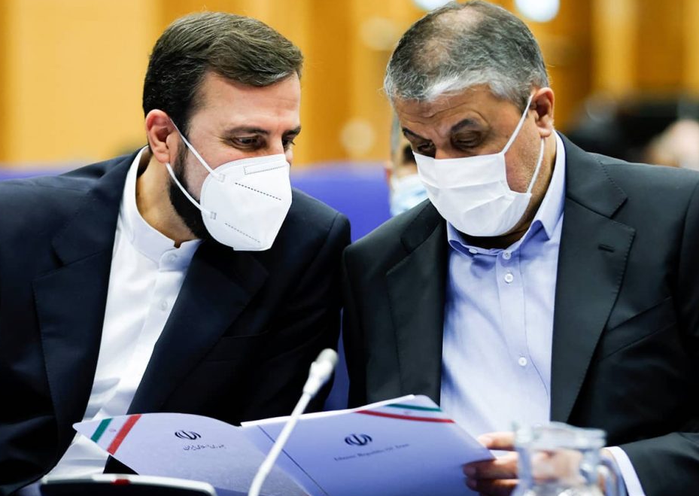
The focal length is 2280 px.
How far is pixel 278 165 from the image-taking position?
4.95 metres

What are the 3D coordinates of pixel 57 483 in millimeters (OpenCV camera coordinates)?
(-432, 348, 3370)

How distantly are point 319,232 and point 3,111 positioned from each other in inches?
275

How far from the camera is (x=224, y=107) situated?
4930 millimetres

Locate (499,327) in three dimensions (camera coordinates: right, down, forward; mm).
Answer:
(299, 158, 4543)

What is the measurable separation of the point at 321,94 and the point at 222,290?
38.6 feet

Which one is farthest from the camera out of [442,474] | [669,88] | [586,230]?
[669,88]

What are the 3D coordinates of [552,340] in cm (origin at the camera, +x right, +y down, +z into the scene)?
(39, 18, 433)

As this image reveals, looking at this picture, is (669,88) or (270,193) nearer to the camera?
(270,193)

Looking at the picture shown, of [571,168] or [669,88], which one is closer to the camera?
[571,168]

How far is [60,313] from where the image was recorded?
4856 mm

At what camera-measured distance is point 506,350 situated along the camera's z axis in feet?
14.8

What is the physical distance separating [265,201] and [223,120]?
0.21m

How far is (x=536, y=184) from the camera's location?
4648mm

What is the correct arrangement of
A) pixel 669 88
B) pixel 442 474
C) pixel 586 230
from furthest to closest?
pixel 669 88 > pixel 586 230 > pixel 442 474

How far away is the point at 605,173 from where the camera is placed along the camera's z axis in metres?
4.66

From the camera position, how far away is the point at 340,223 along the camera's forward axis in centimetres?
526

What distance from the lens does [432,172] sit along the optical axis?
15.1ft

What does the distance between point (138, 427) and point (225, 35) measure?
131 centimetres

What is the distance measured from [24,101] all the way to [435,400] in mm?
7608

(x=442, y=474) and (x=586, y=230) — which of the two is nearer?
(x=442, y=474)

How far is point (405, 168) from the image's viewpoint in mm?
5996

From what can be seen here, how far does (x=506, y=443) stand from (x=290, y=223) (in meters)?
1.49
